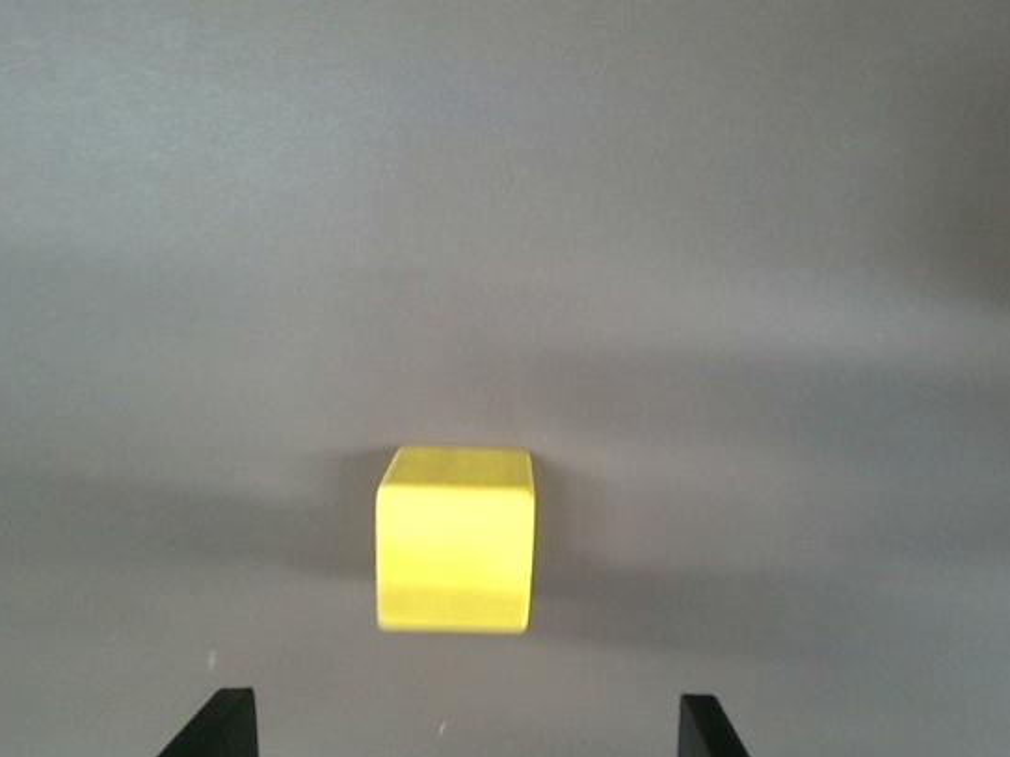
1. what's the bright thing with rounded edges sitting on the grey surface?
A yellow block
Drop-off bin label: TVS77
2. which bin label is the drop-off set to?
TVS77
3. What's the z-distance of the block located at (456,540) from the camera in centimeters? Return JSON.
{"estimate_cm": 22.9}
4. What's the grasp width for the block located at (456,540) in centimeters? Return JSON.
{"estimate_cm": 5.1}
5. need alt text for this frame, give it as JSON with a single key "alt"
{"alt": "A yellow block on a plain grey surface, with two dark gripper tips at the bottom edge"}
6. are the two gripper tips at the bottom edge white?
No, they're black
